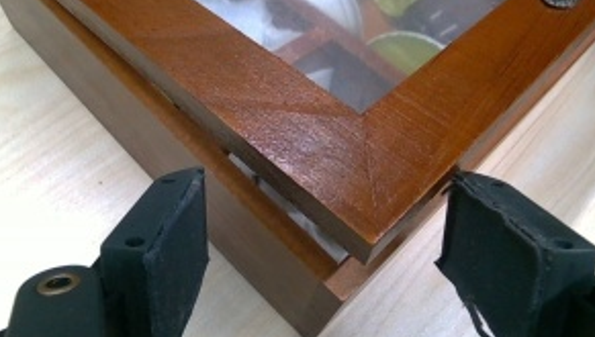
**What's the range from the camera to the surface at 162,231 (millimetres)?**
Close to 71 mm.

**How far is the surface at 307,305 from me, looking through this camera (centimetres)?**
The camera is 12.1 cm from the surface at 307,305.

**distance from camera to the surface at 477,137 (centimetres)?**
It's about 9.0 cm away.

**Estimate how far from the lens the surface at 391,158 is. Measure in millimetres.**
85 mm or so.

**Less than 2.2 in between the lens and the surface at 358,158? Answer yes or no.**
no

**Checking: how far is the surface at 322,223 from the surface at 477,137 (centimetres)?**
I'd say 3.6 cm.

